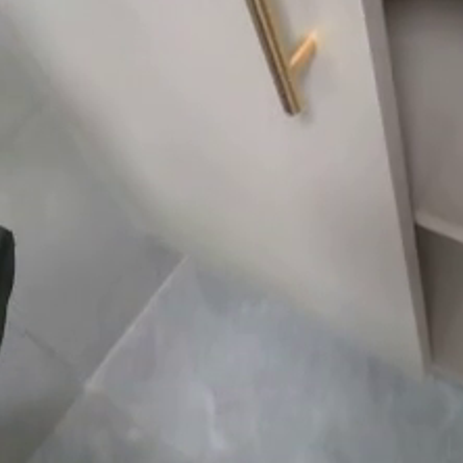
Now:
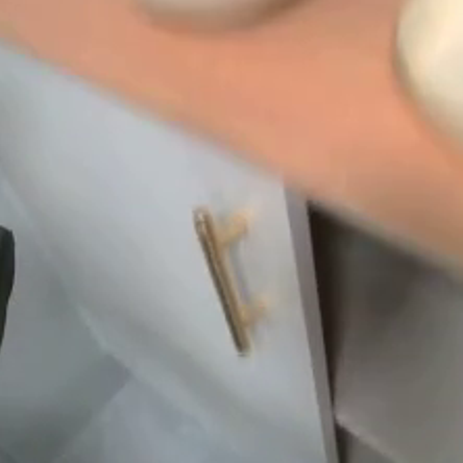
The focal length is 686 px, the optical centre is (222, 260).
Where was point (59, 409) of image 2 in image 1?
[104, 301]
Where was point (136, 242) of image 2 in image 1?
[152, 35]
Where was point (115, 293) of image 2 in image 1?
[142, 137]
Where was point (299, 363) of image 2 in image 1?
[367, 135]
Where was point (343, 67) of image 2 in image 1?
out of view
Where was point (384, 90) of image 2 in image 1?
out of view
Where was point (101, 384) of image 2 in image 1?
[146, 272]
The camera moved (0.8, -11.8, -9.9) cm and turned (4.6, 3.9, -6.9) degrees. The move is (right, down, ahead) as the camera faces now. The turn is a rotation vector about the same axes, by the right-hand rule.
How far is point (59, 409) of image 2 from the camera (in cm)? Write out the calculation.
In image 1: (104, 301)
Lens distortion: small
Corrected for the turn = (104, 301) rotated by (-4.6, -3.9, 6.9) degrees = (47, 340)
Parallax in y = 340 - 409 = -69 px
Pixels from centre = 340 - 260 = 80 px
Depth = (focal length * move down - pixels from centre * move ahead) / parallax = (686 * (-11.8) - 80 * (-9.9)) / (-69) = (-8094.8 - (-792)) / (-69) = -7302.8 / (-69) = 105.8 cm
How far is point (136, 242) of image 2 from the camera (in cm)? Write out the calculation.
In image 1: (152, 35)
Lens distortion: small
Corrected for the turn = (152, 35) rotated by (-4.6, -3.9, 6.9) degrees = (131, 84)
Parallax in y = 84 - 242 = -158 px
Pixels from centre = 84 - 260 = -176 px
Depth = (focal length * move down - pixels from centre * move ahead) / parallax = (686 * (-11.8) - (-176) * (-9.9)) / (-158) = (-8094.8 - 1742.4) / (-158) = -9837.2 / (-158) = 62.3 cm
